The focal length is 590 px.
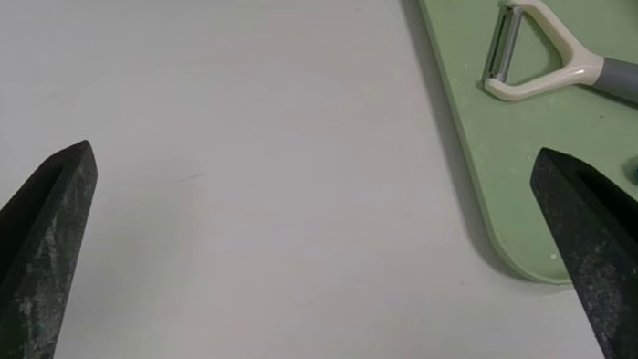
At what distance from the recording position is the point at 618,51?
36.2 centimetres

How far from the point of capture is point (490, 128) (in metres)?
0.34

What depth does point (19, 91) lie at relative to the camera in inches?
12.34

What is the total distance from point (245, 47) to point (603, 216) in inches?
10.29

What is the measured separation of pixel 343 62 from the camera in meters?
0.34

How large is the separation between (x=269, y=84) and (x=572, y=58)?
170 millimetres

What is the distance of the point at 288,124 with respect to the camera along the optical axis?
1.071 feet

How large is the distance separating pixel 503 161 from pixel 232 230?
0.15 meters

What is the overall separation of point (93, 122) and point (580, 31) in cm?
28.8

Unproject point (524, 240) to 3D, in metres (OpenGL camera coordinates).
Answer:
(0.107, -0.032, -0.320)

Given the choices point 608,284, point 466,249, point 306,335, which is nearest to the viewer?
point 608,284

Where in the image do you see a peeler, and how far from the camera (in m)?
(595, 74), 0.339 m

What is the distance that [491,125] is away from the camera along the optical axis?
1.109 feet

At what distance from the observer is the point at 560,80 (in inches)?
13.39

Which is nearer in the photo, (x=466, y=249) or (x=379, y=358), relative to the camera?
(x=379, y=358)

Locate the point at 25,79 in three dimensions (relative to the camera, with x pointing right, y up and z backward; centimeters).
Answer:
(-16.5, 5.6, -31.6)

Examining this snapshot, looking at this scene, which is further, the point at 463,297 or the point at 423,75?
the point at 423,75

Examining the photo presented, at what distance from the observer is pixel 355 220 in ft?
1.03
